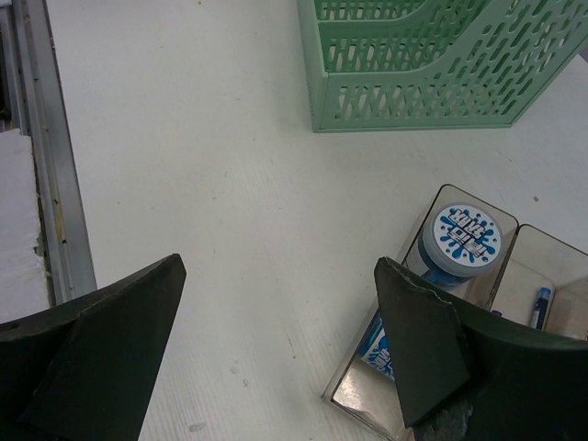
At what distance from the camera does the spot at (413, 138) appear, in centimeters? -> Somewhere near 44.2cm.
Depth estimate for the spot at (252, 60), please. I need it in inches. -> It's about 19.1in away.
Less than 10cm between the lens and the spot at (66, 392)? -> Yep
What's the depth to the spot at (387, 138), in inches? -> The camera is 17.3in from the spot at (387, 138).
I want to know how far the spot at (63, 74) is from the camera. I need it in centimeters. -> 45.7cm from the camera.
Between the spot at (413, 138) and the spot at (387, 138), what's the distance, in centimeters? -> About 3.4cm.
